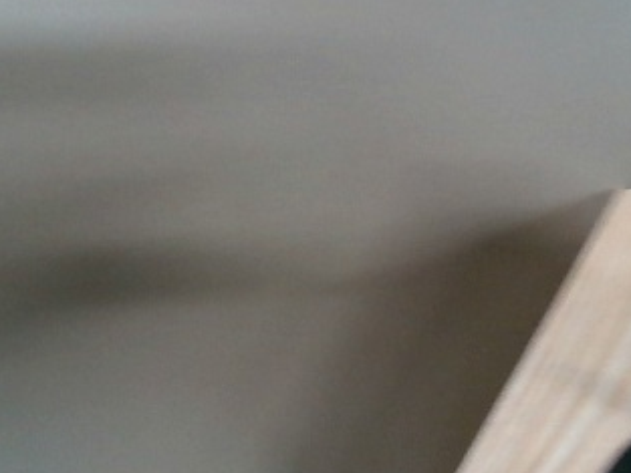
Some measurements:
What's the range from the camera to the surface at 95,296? 408 mm
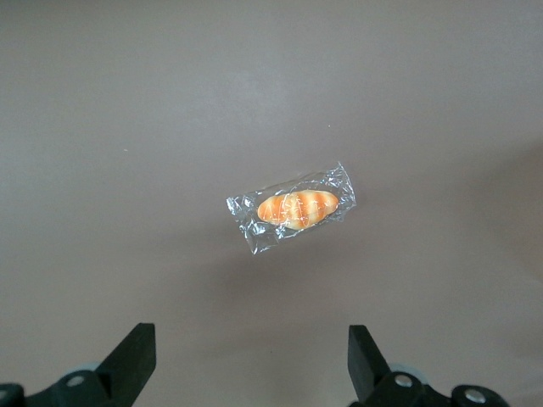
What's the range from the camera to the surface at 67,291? 580 mm
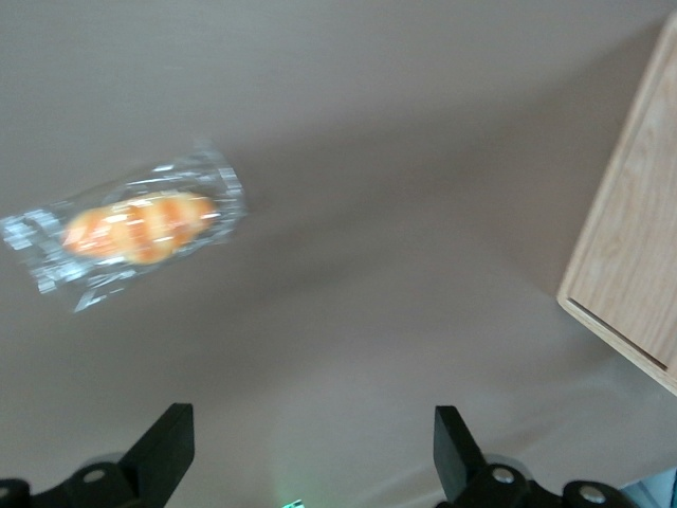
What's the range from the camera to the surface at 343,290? 481 mm
